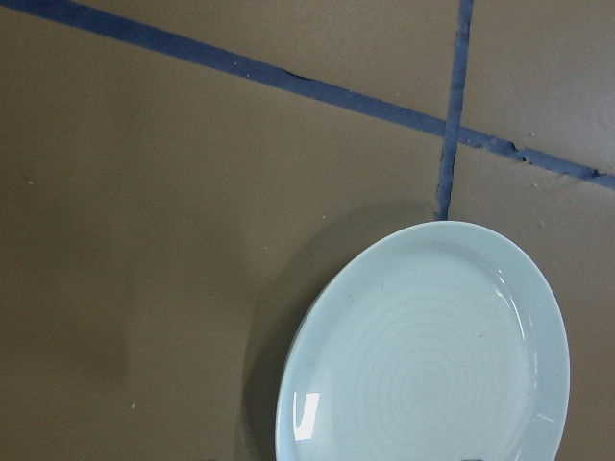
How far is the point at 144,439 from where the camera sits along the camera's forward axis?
0.188 metres

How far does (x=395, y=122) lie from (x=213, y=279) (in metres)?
0.125

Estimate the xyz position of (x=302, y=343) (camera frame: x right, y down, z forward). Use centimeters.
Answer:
(-0.3, 5.0, 20.4)

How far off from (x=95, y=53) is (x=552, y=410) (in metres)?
0.308

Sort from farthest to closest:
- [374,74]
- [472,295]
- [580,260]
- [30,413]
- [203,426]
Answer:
[580,260]
[472,295]
[374,74]
[203,426]
[30,413]

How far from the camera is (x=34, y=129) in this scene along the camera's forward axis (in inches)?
6.73

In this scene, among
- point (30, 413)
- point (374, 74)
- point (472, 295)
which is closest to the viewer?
point (30, 413)

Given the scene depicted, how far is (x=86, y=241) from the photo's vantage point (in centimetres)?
17.9

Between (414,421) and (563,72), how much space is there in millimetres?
239

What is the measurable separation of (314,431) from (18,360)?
0.131 m

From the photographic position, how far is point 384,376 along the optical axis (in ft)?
0.760

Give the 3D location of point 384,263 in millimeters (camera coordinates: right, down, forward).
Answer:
(39, 15, 226)

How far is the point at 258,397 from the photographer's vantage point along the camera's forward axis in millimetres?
209

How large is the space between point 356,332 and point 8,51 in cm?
19.0

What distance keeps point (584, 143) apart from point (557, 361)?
0.478 ft

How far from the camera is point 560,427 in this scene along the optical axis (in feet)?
0.875

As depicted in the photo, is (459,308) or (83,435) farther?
(459,308)

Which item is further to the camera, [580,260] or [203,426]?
[580,260]

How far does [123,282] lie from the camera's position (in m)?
0.185

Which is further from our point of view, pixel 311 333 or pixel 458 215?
pixel 458 215

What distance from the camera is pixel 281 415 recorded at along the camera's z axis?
199 mm

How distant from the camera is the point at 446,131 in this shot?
252 millimetres

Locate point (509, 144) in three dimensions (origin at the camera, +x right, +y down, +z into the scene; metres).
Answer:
(0.123, -0.054, 0.272)
